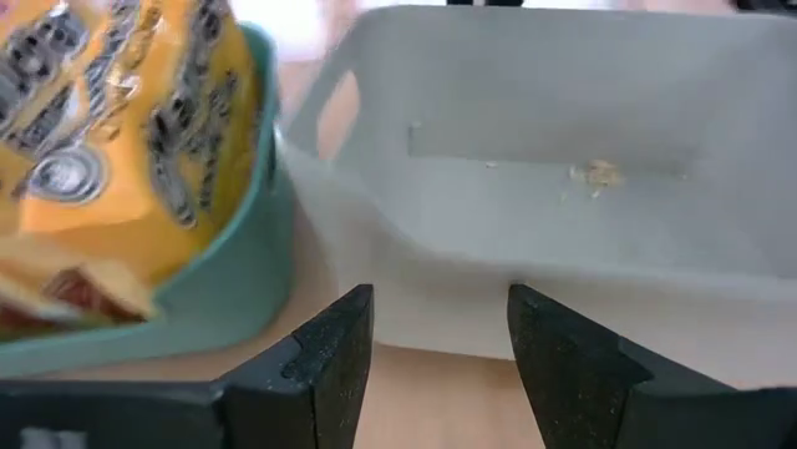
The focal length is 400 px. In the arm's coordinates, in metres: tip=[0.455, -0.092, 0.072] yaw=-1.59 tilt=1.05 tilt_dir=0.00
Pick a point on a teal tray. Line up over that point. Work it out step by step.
Teal tray: pixel (237, 281)
Going straight down, the gripper lands at: (434, 391)
Gap right in the picture ≈ -0.068 m
Gap up in the picture ≈ 0.022 m
Picture right, in the arm's axes = (cos(yaw), sin(yaw)) = (cos(-1.59), sin(-1.59)) = (-0.019, -1.000)
Picture up, in the arm's axes = (-sin(yaw), cos(yaw)) = (1.000, -0.019)
Move = gap right · picture right + gap up · picture up = -0.068 · (-0.019, -1.000) + 0.022 · (1.000, -0.019) = (0.023, 0.068) m
New position = tip + move = (0.455, -0.092) + (0.023, 0.068) = (0.478, -0.024) m
Distance to move = √(0.023² + 0.068²) = 0.072 m
Lined up to begin with (within 0.02 m)? 0.072 ≥ 0.02, so no
